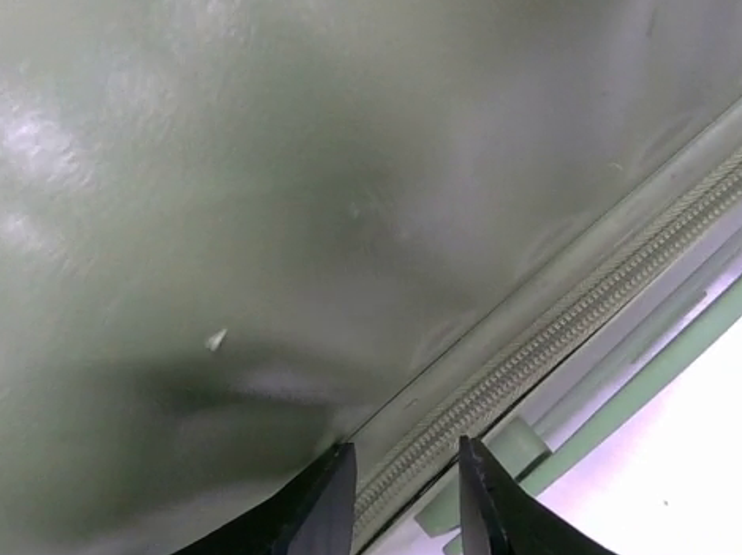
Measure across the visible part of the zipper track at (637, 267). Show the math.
True size ≈ 1.1 cm
Edge pixels: (620, 248), (650, 281)
Size in pixels = √((650 - 620)² + (281 - 248)²) = 45 px
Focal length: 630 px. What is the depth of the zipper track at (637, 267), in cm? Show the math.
Depth = focal length · true size / size in pixels = 630 · 1.1 / 45 = 15.4 cm
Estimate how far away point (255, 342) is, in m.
0.109
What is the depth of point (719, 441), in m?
0.258
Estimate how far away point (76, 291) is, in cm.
8.6
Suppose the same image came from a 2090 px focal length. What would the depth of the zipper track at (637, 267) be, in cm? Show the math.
Depth = focal length · true size / size in pixels = 2090 · 1.1 / 45 = 51.1 cm
